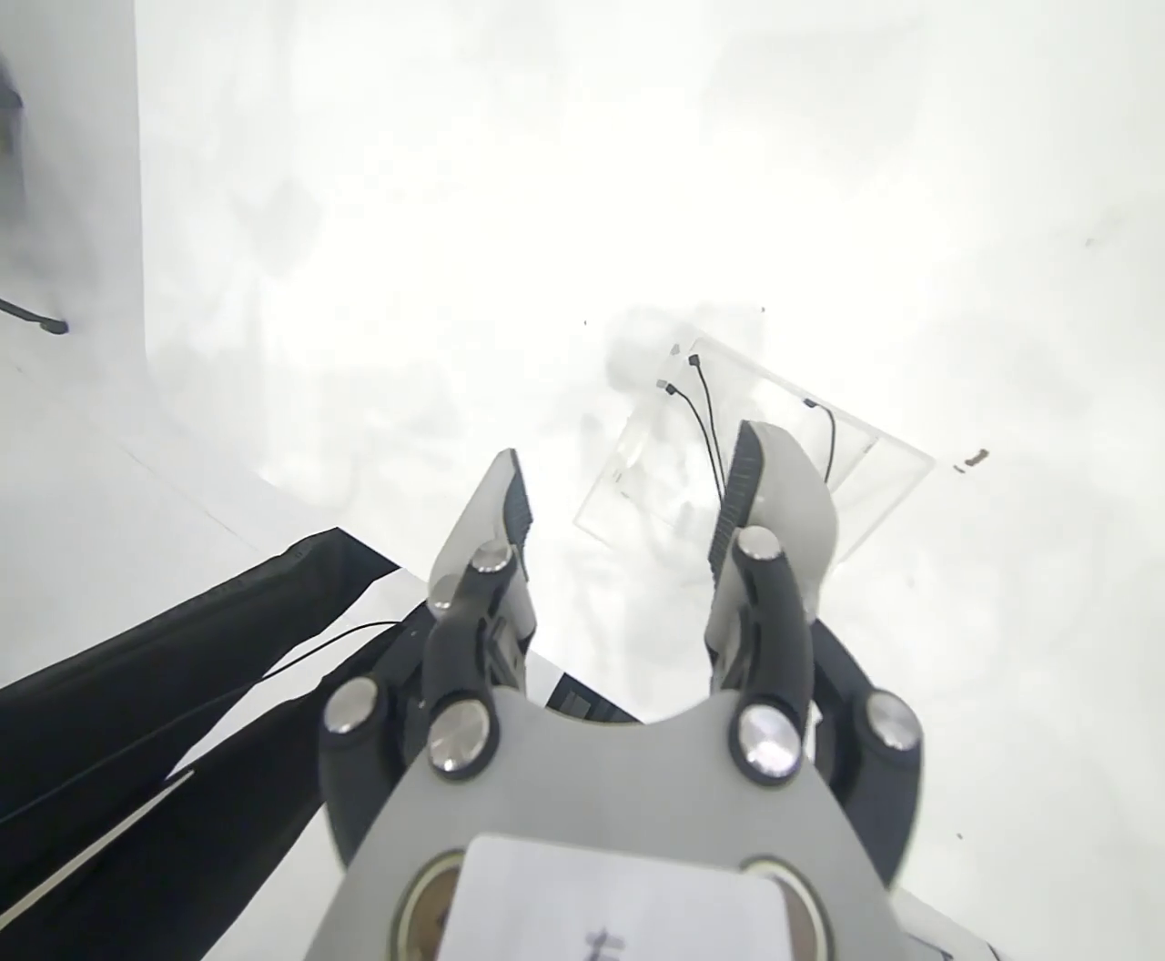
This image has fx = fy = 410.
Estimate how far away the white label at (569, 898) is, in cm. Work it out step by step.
True size ≈ 3.8 cm
Edges: (454, 898), (782, 898)
Size in pixels = 782 − 454 = 328 px
Depth = focal length × true size ÷ size in pixels = 410 × 3.8 ÷ 328 = 4.8 cm
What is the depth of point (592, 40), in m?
0.161
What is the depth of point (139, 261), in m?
0.276
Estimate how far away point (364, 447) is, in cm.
24.6
